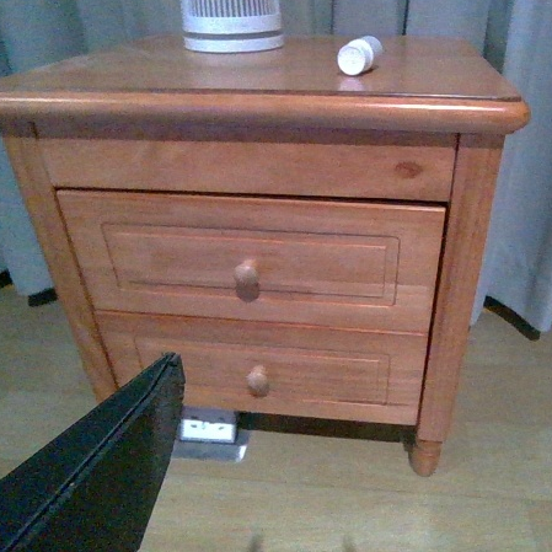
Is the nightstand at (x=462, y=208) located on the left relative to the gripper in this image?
nope
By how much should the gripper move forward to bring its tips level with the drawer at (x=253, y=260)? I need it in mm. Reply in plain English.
To be level with the drawer at (x=253, y=260), the gripper must still advance 354 mm.
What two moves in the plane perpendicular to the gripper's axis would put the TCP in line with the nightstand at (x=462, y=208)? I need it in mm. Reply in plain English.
The sideways and vertical offset from the gripper's axis to the nightstand at (x=462, y=208) is 102 mm to the right and 109 mm down.
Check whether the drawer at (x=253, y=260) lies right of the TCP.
nope
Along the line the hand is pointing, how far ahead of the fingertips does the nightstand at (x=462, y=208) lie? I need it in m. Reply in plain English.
The forward distance from the fingertips along the approach axis to the nightstand at (x=462, y=208) is 0.332 m.
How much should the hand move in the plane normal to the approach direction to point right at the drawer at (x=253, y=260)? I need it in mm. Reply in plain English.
The in-plane displacement from the gripper axis to the drawer at (x=253, y=260) amounts to 96 mm to the left and 176 mm down.
